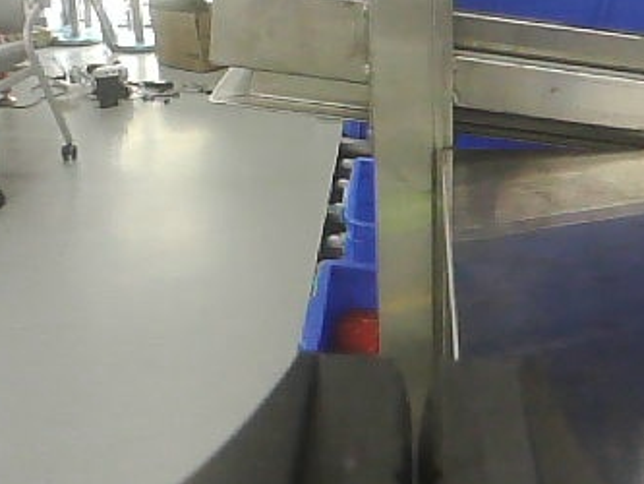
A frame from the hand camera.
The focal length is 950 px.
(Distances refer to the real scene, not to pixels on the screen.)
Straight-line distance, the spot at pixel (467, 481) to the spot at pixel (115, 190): 2.7 meters.
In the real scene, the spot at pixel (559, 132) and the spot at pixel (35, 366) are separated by 1.3 meters, point to point.
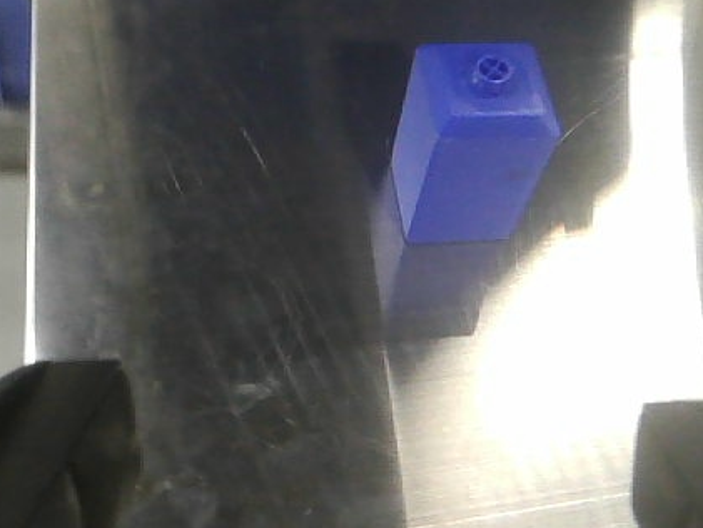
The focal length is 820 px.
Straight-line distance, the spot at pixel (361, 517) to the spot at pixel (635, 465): 0.2 meters.
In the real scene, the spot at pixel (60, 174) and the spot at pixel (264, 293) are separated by 0.1 meters, point to point.
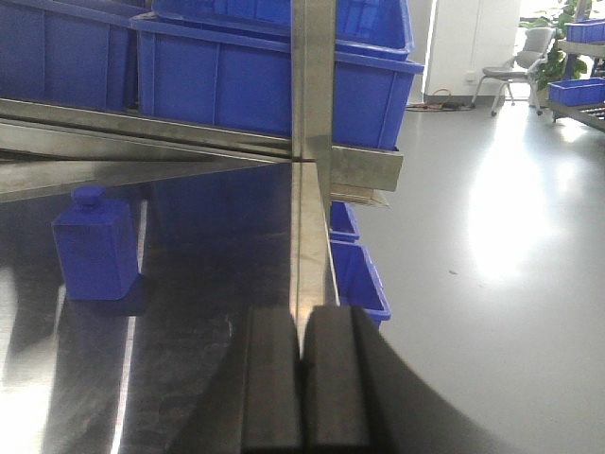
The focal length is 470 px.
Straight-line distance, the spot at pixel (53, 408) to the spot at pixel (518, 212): 2.4 meters.
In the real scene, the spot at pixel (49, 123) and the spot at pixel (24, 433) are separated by 0.6 meters, point to point.
